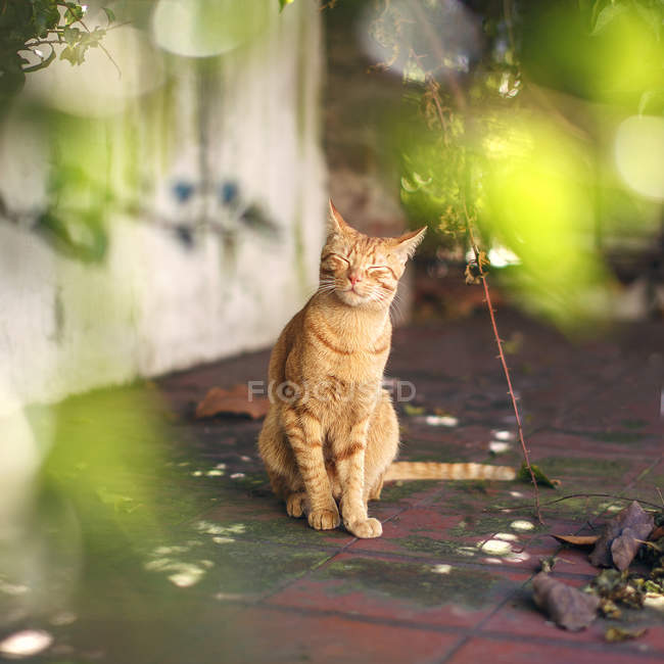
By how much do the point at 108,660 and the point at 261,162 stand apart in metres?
6.24

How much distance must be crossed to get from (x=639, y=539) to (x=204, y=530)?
5.29ft

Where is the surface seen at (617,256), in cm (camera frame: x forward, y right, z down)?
(1040, 322, -85)

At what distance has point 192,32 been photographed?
7078 millimetres

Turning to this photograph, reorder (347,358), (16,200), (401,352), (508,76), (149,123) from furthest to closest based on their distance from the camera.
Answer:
1. (401,352)
2. (149,123)
3. (16,200)
4. (508,76)
5. (347,358)

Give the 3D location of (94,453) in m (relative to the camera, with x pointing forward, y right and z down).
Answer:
(4.80, -1.24, 0.63)

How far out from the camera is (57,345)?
590 centimetres

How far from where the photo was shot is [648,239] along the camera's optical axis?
34.1 ft

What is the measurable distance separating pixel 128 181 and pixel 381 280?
344cm

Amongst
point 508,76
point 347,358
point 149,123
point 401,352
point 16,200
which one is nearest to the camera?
point 347,358

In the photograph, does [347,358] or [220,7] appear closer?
[347,358]

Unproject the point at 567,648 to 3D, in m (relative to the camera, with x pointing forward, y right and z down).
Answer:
(2.55, 0.65, 0.87)

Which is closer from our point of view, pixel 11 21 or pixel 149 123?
pixel 11 21

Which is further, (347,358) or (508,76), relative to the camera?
(508,76)

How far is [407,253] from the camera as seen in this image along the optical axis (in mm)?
3789

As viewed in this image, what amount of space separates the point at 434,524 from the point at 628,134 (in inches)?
72.5

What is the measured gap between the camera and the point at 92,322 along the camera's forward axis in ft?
20.3

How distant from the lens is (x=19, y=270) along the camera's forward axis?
559 cm

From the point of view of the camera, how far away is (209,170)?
754 centimetres

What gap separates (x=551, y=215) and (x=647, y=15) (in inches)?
56.0

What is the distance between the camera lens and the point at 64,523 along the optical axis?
3680 millimetres

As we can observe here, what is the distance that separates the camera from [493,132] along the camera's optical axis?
3963mm

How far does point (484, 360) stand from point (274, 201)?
7.80 ft
